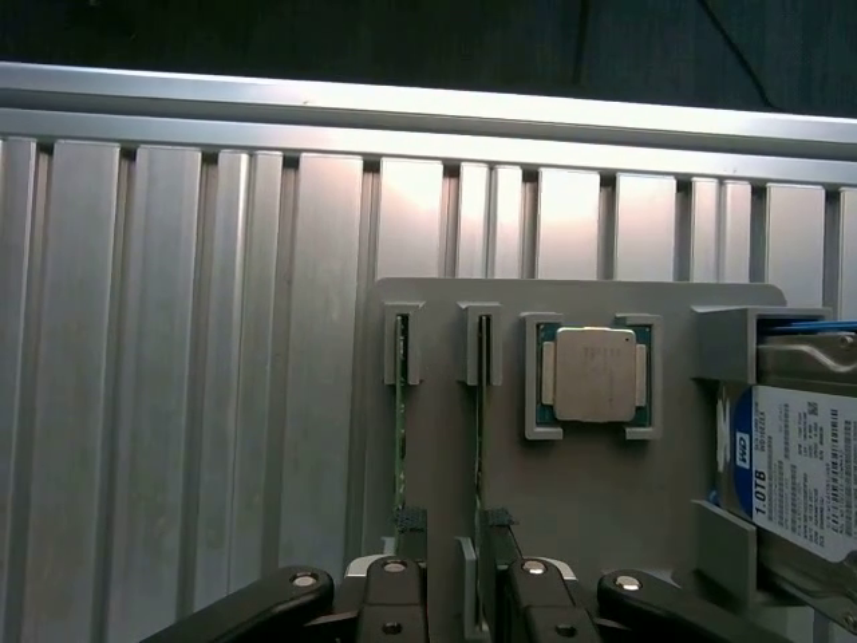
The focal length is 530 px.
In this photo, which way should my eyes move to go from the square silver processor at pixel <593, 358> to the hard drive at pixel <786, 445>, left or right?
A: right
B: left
A
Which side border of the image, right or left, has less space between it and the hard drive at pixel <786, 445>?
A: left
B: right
B
